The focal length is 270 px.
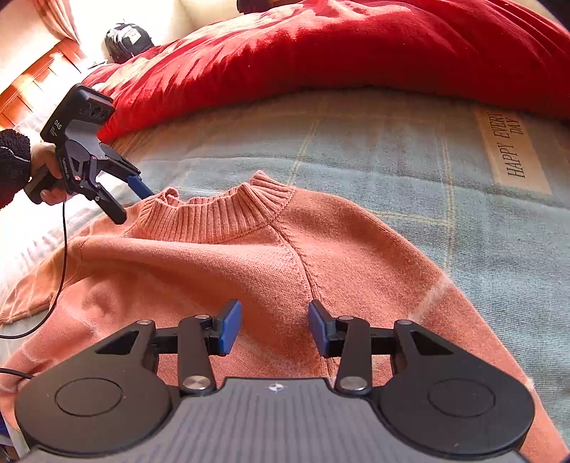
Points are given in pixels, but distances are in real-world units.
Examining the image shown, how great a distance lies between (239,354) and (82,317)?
204 mm

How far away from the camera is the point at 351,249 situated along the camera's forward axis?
186 mm

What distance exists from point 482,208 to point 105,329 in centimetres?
35.9

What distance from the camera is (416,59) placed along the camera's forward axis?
0.766ft

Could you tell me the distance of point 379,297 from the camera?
160 millimetres

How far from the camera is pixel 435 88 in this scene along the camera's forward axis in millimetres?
255

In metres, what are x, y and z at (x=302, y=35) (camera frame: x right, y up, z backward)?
(0.030, 0.275, -0.268)

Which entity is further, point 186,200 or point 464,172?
point 186,200

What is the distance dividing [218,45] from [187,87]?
3.94 inches

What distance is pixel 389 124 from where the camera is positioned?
0.255m

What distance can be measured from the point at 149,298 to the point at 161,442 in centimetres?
20.0

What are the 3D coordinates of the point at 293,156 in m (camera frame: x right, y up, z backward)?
(0.015, 0.094, -0.270)

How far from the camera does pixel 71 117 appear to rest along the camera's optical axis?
0.728 feet

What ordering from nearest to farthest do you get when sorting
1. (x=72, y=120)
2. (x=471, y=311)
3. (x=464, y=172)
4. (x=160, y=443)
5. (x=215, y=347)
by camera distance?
(x=160, y=443) < (x=215, y=347) < (x=471, y=311) < (x=464, y=172) < (x=72, y=120)

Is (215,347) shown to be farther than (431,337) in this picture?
Yes

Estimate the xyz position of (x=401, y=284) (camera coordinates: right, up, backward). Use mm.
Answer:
(80, -25, -160)

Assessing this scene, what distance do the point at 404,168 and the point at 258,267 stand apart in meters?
0.160

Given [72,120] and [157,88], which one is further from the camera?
[157,88]

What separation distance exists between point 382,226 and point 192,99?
0.388 metres

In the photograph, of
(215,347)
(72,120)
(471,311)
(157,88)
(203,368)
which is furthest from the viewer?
(157,88)

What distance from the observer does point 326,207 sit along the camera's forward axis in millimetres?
209

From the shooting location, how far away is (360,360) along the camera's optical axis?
0.225ft

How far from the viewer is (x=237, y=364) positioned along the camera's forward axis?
0.532ft
